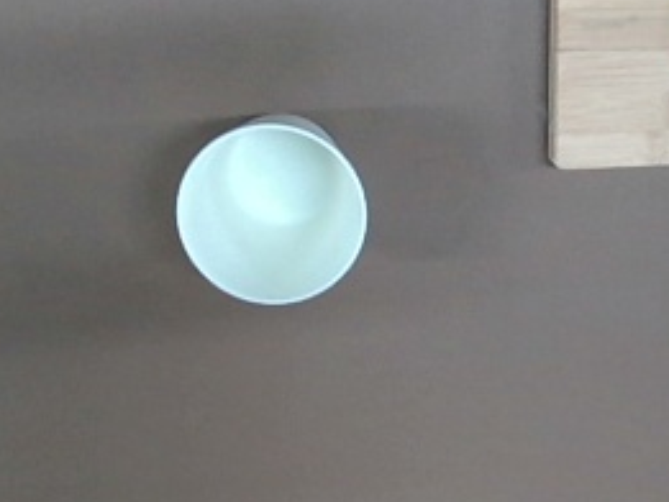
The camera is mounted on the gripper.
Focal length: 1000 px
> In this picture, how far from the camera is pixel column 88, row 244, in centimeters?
49.3 centimetres.
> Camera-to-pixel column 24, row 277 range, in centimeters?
49.8 centimetres.
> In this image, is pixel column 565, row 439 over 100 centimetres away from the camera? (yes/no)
No.
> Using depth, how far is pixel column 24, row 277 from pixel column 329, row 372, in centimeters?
16.0 centimetres.
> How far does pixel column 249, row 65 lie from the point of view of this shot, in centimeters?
46.7 centimetres.
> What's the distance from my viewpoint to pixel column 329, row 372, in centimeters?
51.3 centimetres.
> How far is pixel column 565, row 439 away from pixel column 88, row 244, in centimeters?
26.8 centimetres.
